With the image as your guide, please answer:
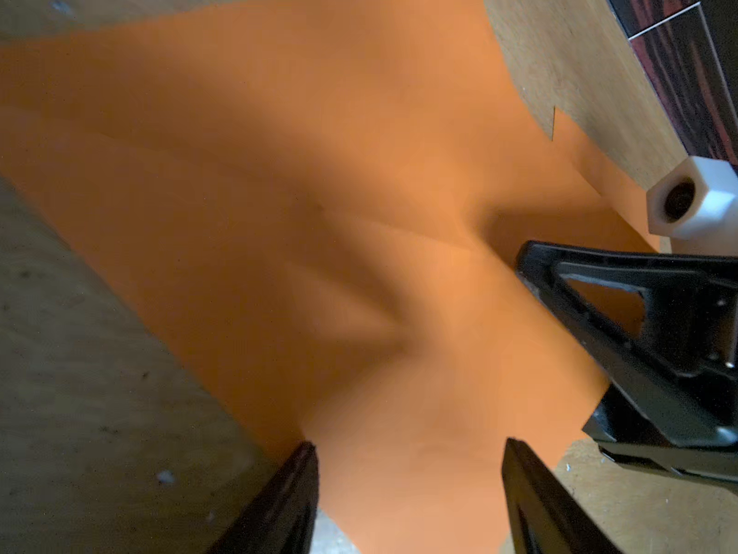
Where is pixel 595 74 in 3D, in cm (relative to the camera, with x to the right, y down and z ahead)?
(17.1, -14.2, 21.5)

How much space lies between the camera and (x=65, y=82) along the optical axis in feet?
0.261

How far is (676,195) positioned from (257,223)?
7.61 inches

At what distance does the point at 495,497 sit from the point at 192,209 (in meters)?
0.152

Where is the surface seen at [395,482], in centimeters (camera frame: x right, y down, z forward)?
(1.0, 7.1, 11.2)

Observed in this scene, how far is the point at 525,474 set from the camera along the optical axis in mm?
71

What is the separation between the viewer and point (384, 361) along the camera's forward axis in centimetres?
11.3

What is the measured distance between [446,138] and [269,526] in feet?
0.445

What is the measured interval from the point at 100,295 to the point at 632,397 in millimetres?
161

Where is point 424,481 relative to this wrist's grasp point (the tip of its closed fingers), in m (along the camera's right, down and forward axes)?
(0.010, 0.022, 0.023)

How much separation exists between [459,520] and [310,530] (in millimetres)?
70

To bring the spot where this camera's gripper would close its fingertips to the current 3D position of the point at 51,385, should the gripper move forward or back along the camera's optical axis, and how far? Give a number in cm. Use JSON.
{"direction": "back", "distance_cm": 1.7}

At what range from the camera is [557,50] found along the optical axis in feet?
0.620

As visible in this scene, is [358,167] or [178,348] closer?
[178,348]

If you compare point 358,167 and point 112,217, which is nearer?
point 112,217

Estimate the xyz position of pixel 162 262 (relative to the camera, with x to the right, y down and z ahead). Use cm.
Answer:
(-5.1, -0.3, 8.6)

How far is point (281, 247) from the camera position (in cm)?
9.9

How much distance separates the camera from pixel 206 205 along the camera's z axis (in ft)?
0.297

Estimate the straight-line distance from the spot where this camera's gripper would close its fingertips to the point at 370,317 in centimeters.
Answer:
4.3

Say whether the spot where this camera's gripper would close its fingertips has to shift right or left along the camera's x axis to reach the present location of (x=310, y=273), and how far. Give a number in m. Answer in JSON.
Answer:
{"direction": "left", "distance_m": 0.030}

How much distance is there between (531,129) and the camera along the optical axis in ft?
0.543

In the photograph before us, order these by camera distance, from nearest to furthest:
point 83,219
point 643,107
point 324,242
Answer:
point 83,219
point 324,242
point 643,107

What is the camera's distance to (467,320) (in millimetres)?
128

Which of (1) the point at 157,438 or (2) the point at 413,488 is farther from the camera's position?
(2) the point at 413,488

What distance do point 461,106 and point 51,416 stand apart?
16.3cm

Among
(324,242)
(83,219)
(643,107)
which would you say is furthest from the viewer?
(643,107)

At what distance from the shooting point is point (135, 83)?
85mm
